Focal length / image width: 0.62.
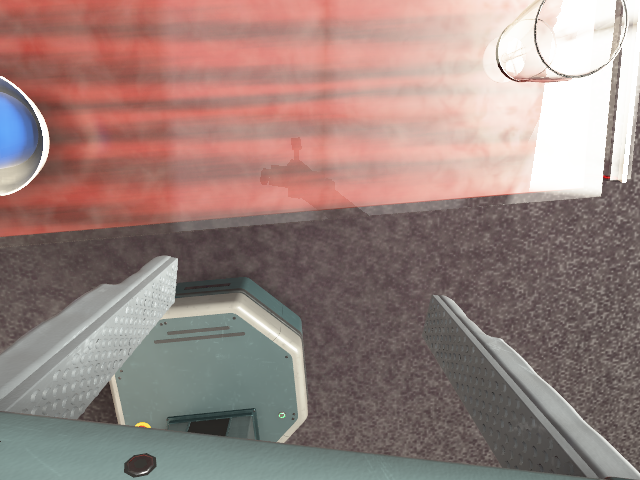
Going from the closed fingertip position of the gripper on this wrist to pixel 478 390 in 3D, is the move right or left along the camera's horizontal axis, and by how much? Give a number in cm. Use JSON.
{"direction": "right", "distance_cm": 6.6}

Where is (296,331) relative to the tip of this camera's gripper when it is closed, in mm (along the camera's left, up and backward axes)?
(63, -248, -1013)

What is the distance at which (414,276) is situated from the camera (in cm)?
137.8

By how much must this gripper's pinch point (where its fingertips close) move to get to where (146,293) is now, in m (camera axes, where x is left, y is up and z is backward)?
(0.060, 0.009, 0.048)

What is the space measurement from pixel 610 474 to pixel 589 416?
6.099 ft

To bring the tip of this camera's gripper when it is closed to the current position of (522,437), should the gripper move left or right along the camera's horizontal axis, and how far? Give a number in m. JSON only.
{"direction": "right", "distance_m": 0.068}

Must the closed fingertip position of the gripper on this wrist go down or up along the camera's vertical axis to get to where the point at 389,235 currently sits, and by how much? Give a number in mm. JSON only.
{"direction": "up", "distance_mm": 45}

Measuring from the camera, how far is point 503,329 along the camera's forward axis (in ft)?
4.737

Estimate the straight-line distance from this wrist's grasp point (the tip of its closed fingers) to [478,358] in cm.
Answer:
8.9

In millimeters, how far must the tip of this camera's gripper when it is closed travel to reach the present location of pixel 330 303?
1193

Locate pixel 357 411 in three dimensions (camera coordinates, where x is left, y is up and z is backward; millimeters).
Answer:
(-139, -635, -1486)

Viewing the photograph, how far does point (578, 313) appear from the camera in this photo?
1446 mm

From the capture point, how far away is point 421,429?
1.520 m

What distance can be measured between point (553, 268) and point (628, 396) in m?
0.636

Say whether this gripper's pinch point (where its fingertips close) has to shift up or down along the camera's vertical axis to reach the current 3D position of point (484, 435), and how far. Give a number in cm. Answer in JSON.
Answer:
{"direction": "down", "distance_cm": 3.8}

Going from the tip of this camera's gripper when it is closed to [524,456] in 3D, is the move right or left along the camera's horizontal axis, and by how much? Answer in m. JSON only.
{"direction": "right", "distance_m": 0.067}

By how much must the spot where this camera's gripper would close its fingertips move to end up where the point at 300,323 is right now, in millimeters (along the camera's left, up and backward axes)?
(56, -243, -1106)

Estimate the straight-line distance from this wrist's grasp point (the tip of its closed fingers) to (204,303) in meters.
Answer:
0.962

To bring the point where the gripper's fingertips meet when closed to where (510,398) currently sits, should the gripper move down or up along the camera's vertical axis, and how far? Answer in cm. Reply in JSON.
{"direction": "down", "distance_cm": 2.0}

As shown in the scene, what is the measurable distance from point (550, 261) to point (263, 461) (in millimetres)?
1555
